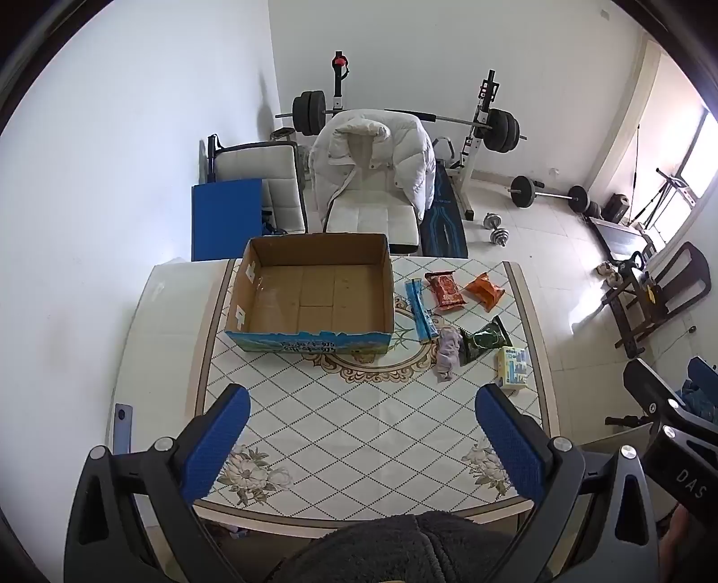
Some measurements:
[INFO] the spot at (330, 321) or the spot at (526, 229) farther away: The spot at (526, 229)
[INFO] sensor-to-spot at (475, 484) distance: 43.8 cm
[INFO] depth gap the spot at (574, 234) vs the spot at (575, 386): 65.6 cm
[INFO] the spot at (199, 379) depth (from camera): 54.2 cm
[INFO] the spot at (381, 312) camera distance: 62.7 cm
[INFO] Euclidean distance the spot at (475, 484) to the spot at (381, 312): 43.6 cm
